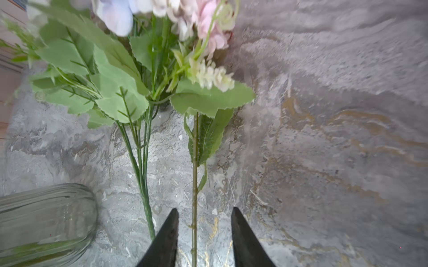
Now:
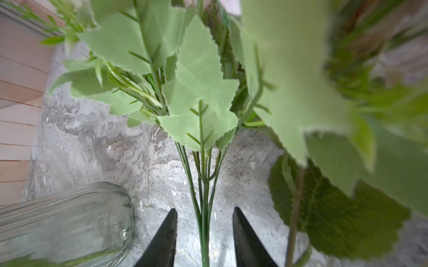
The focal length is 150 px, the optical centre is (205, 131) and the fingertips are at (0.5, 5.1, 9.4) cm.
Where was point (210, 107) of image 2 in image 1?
[129, 91]
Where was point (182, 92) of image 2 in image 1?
[106, 81]
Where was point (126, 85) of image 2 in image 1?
[73, 84]
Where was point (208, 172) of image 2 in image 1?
[139, 141]
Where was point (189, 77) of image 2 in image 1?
[107, 71]
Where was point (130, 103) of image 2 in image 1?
[84, 103]
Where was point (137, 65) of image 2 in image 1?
[77, 69]
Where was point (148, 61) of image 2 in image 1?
[85, 66]
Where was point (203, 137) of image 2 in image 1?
[129, 112]
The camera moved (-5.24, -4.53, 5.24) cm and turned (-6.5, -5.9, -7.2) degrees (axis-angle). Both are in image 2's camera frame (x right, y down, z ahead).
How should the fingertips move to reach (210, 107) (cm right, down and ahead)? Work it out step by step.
In image 1: (129, 91)
Lens distortion: small
Without the rotation = (129, 91) rotated by (6.5, 5.9, 7.2) degrees = (151, 66)
Parallax in x = 151 - 210 = -59 px
Pixels from centre = 151 - 205 = -54 px
Depth = (focal length × move right - pixels from centre × move ahead) / parallax = (150 × (-5.24) - (-54) × 5.24) / (-59) = (-786 - (-282.96)) / (-59) = -503.04 / (-59) = 8.5 cm
Right of the camera = (x - centre x) × depth / focal length = (210 - 205) × 8.5 / 150 = 0.3 cm
Down from the camera = (y - centre y) × depth / focal length = (107 - 131) × 8.5 / 150 = -1.4 cm
From the fingertips = (right, down, depth) - fingertips = (0.3, -1.4, 8.5) - (0.5, 5.1, 9.4) = (-0.2, -6.5, -0.9) cm
Is that point where the fingertips would close? no
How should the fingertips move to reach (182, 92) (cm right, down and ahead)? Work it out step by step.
In image 1: (106, 81)
Lens distortion: small
Without the rotation = (106, 81) rotated by (6.5, 5.9, 7.2) degrees = (131, 54)
Parallax in x = 131 - 182 = -51 px
Pixels from centre = 131 - 205 = -74 px
Depth = (focal length × move right - pixels from centre × move ahead) / parallax = (150 × (-5.24) - (-74) × 5.24) / (-51) = (-786 - (-387.76)) / (-51) = -398.24 / (-51) = 7.8 cm
Right of the camera = (x - centre x) × depth / focal length = (182 - 205) × 7.8 / 150 = -1.2 cm
Down from the camera = (y - centre y) × depth / focal length = (92 - 131) × 7.8 / 150 = -2.0 cm
From the fingertips = (right, down, depth) - fingertips = (-1.2, -2.0, 7.8) - (0.5, 5.1, 9.4) = (-1.7, -7.1, -1.6) cm
Is that point where the fingertips would close? no
